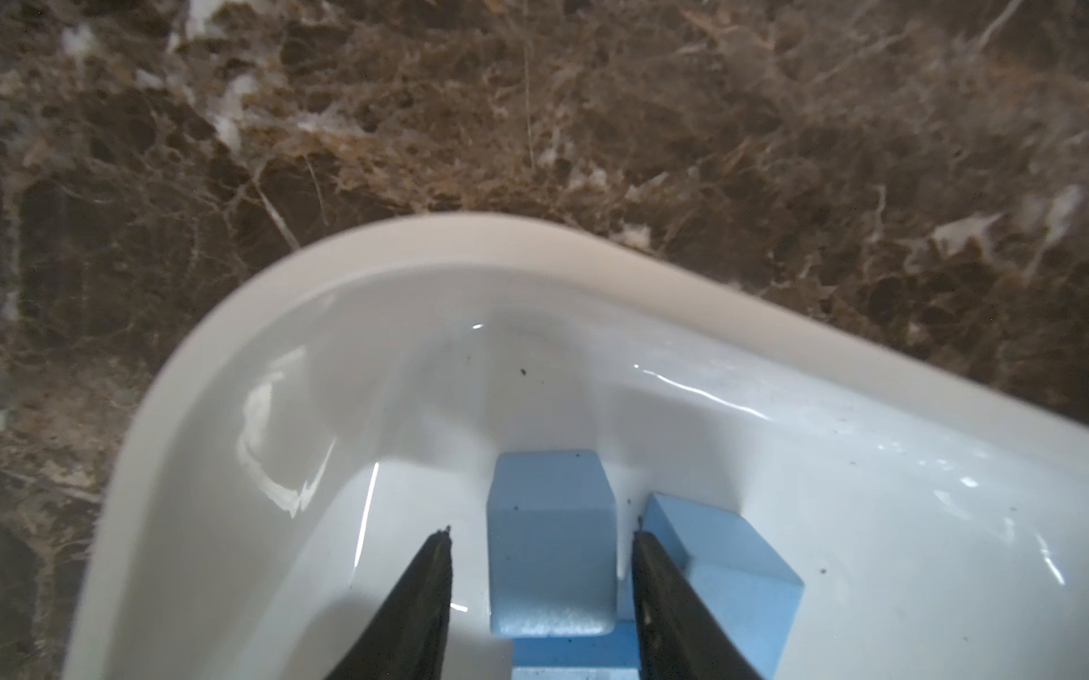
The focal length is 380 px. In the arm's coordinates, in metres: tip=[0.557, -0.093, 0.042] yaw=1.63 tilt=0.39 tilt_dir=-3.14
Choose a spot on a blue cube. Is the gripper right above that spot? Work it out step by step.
Blue cube: at (750, 589)
Going straight down, the gripper lands at: (541, 554)
Offset right in the picture ≈ 0.048 m
Offset up in the picture ≈ -0.003 m
Picture right, in the arm's axes = (cos(yaw), sin(yaw)) = (cos(1.63), sin(1.63)) = (-0.059, 0.998)
Picture up, in the arm's axes = (-sin(yaw), cos(yaw)) = (-0.998, -0.059)
Move = offset right × picture right + offset up × picture up = 0.048 × (-0.059, 0.998) + (-0.003) × (-0.998, -0.059) = (0.000, 0.048) m
Target = tip + move = (0.557, -0.093) + (0.000, 0.048) = (0.557, -0.045) m
Distance to move = √(0.000² + 0.048²) = 0.048 m
Lined up (within 0.02 m)? 0.048 ≥ 0.02, so no
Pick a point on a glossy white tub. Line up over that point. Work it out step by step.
Glossy white tub: at (444, 341)
Going straight down, the gripper lands at: (541, 554)
Offset right in the picture ≈ -0.027 m
Offset up in the picture ≈ 0.049 m
Picture right, in the arm's axes = (cos(yaw), sin(yaw)) = (cos(1.63), sin(1.63)) = (-0.059, 0.998)
Picture up, in the arm's axes = (-sin(yaw), cos(yaw)) = (-0.998, -0.059)
Move = offset right × picture right + offset up × picture up = -0.027 × (-0.059, 0.998) + 0.049 × (-0.998, -0.059) = (-0.047, -0.030) m
Target = tip + move = (0.557, -0.093) + (-0.047, -0.030) = (0.510, -0.123) m
Distance to move = √((-0.047)² + (-0.030)²) = 0.056 m
Already lined up (within 0.02 m)? 0.056 ≥ 0.02, so no
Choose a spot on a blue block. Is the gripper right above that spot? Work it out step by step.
Blue block: at (550, 497)
Going straight down, the gripper lands at: (541, 554)
Offset right in the picture ≈ 0.002 m
Offset up in the picture ≈ 0.016 m
Picture right, in the arm's axes = (cos(yaw), sin(yaw)) = (cos(1.63), sin(1.63)) = (-0.059, 0.998)
Picture up, in the arm's axes = (-sin(yaw), cos(yaw)) = (-0.998, -0.059)
Move = offset right × picture right + offset up × picture up = 0.002 × (-0.059, 0.998) + 0.016 × (-0.998, -0.059) = (-0.016, 0.001) m
Target = tip + move = (0.557, -0.093) + (-0.016, 0.001) = (0.541, -0.092) m
Distance to move = √((-0.016)² + 0.001²) = 0.016 m
Lined up (within 0.02 m)? 0.016 < 0.02, so yes
